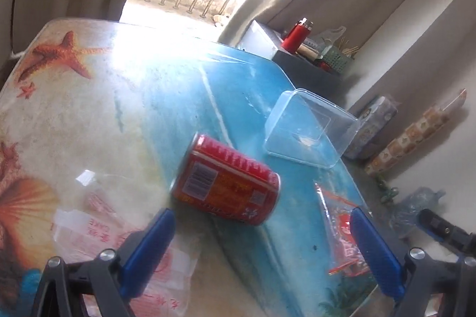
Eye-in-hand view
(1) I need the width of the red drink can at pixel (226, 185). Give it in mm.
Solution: About 63mm, judging by the image.
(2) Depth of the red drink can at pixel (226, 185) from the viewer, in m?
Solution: Somewhere near 0.189m.
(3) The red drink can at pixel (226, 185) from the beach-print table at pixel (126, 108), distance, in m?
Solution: Straight line: 0.169m.
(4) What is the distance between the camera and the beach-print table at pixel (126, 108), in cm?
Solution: About 23.5cm.
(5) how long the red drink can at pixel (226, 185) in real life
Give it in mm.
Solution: 94mm, roughly.
